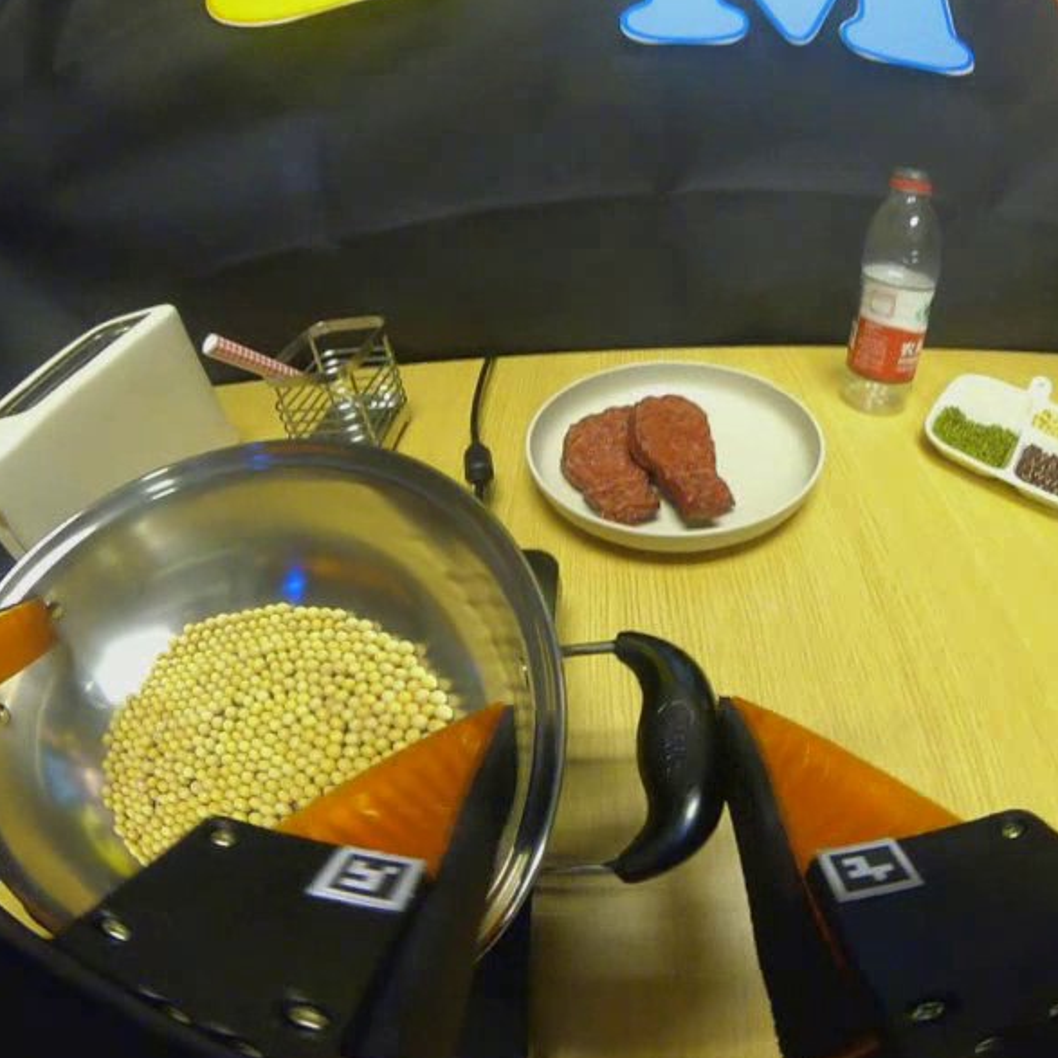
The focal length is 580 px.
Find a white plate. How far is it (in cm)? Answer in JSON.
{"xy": [765, 426], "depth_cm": 42.4}
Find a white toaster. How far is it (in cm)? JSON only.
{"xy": [116, 417], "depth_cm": 26.0}
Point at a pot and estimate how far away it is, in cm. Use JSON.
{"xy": [276, 507], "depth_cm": 22.4}
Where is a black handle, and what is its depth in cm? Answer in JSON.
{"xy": [684, 774], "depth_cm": 11.3}
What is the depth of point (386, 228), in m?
0.453
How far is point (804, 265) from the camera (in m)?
0.489
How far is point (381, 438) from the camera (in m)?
0.398
